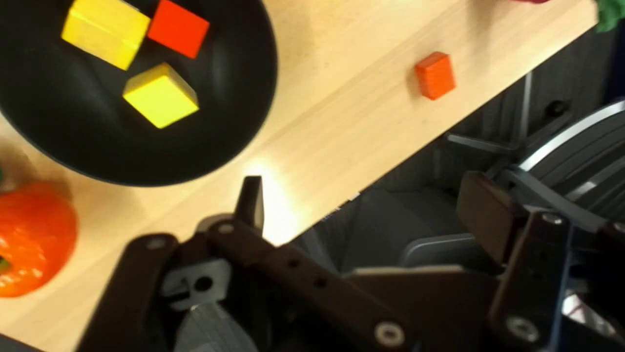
Q1. Planning a pinch grasp on the orange block seen at (x=435, y=71): how wide is it?
A1. 3.4 cm

Q2. Along the viewing direction, how far away is the black bowl?
A2. About 26.3 cm from the camera.

Q3. distance camera the red-orange block seen at (x=178, y=28)
A3. Somewhere near 25.7 cm.

